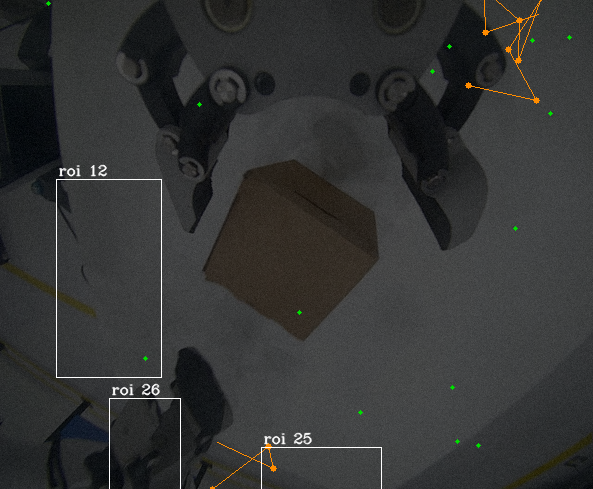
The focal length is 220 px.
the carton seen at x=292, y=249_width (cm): 7.8
